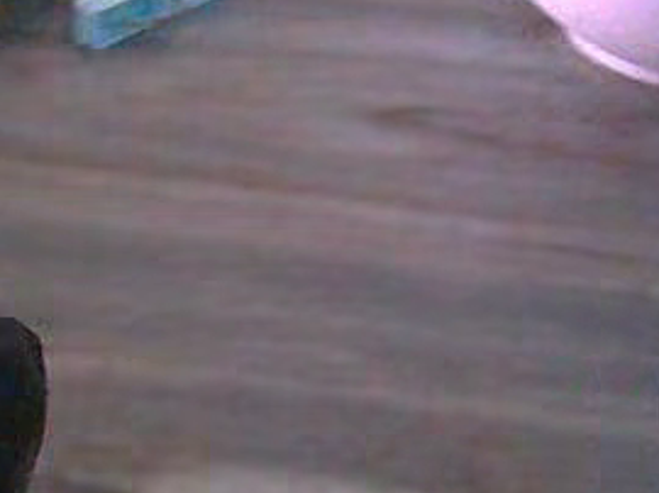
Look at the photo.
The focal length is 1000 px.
farther one between point (208, 428) and point (540, 89): point (540, 89)
farther one between point (164, 298) and point (582, 125): point (582, 125)
farther one between point (279, 47) and point (416, 440): point (279, 47)
measured distance point (584, 106) to point (540, 89): 0.012m
estimated depth of point (584, 106): 0.241m
point (164, 298) to point (416, 440) dist: 0.053m
